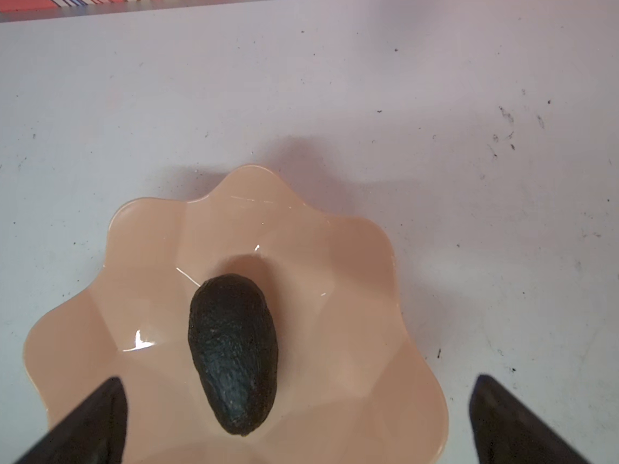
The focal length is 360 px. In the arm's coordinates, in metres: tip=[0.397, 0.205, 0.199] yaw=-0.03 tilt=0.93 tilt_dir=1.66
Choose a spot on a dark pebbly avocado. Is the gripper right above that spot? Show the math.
Dark pebbly avocado: pixel (232, 335)
Where the gripper would land: (332, 382)
Gap right in the image ≈ -0.060 m
Gap up in the image ≈ 0.026 m
Image right, in the arm's axes = (cos(yaw), sin(yaw)) = (cos(-0.03), sin(-0.03)) = (1.000, -0.030)
Image up, in the arm's axes = (-sin(yaw), cos(yaw)) = (0.030, 1.000)
Move = gap right × image right + gap up × image up = -0.060 × (1.000, -0.030) + 0.026 × (0.030, 1.000) = (-0.059, 0.028) m
Target = tip + move = (0.397, 0.205) + (-0.059, 0.028) = (0.338, 0.233) m
Length of the move = √((-0.059)² + 0.028²) = 0.065 m
Lined up (within 0.02 m)? 0.065 ≥ 0.02, so no
